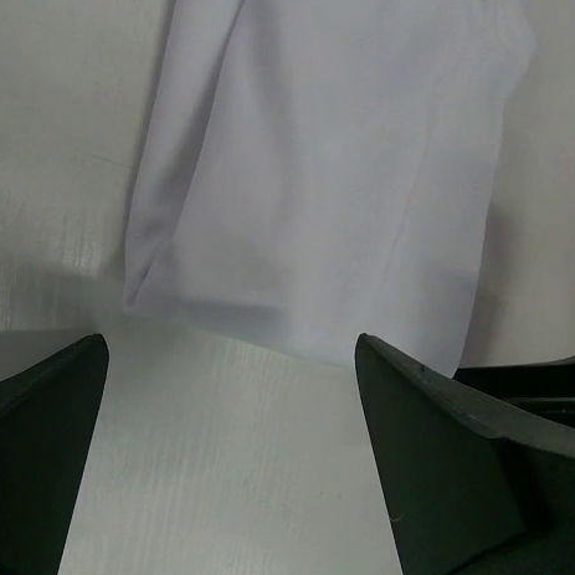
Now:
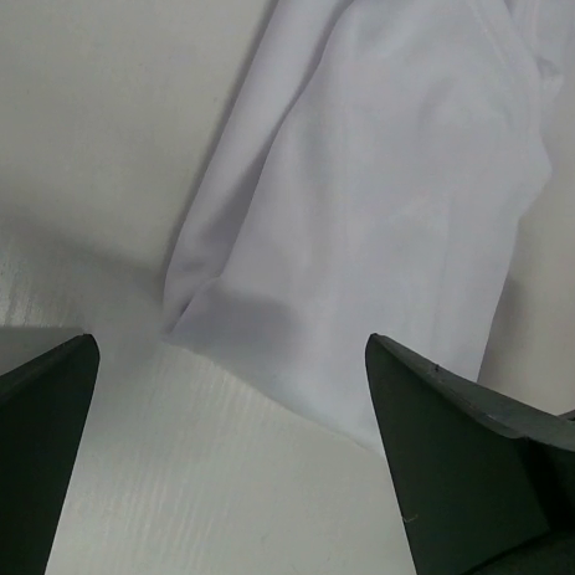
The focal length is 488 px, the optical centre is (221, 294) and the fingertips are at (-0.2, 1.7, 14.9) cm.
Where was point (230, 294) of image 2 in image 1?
[190, 256]
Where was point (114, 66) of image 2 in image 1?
out of view
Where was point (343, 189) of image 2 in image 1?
[302, 110]
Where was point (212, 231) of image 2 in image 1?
[168, 184]
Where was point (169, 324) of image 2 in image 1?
[131, 294]
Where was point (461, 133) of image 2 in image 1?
[428, 24]
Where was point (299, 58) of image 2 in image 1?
out of view
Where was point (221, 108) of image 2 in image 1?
[157, 34]
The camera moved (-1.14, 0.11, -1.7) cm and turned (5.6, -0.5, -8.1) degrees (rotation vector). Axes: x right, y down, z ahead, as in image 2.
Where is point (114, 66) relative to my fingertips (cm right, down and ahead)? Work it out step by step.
Same point in image 1: out of view, so can't triangulate
Estimated depth ~ 15.9 cm
Right of the camera = (x - centre x) * depth / focal length = (114 - 221) * 15.9 / 488 = -3.5 cm
Down from the camera = (y - centre y) * depth / focal length = (66 - 294) * 15.9 / 488 = -7.4 cm
From the fingertips = (right, down, depth) - fingertips = (-3.5, -7.4, 15.9) - (-0.2, 1.7, 14.9) = (-3.3, -9.1, 1.0) cm
Between the fingers? no
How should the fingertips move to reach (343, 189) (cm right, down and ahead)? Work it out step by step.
Same point in image 1: (302, 110)
Lens distortion: small
With the camera's turn undone = (302, 110) rotated by (-5.6, 0.5, 8.1) degrees = (325, 175)
Shift in x = 325 - 343 = -18 px
Pixels from centre = 325 - 221 = 104 px
Depth = (focal length * move right - pixels from centre * move ahead) / shift = (488 * (-1.14) - 104 * (-1.7)) / (-18) = (-556.32 - (-176.8)) / (-18) = -379.52 / (-18) = 21.1 cm
Right of the camera = (x - centre x) * depth / focal length = (343 - 221) * 21.1 / 488 = 5.3 cm
Down from the camera = (y - centre y) * depth / focal length = (189 - 294) * 21.1 / 488 = -4.5 cm
From the fingertips = (right, down, depth) - fingertips = (5.3, -4.5, 21.1) - (-0.2, 1.7, 14.9) = (5.5, -6.2, 6.2) cm
Between the fingers? no
